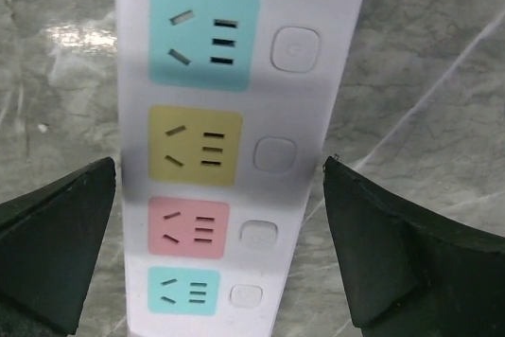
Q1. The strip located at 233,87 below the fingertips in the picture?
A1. No.

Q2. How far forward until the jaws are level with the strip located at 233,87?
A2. In the pointing direction, the distance still to close between the jaws and the strip located at 233,87 is 0.01 m.

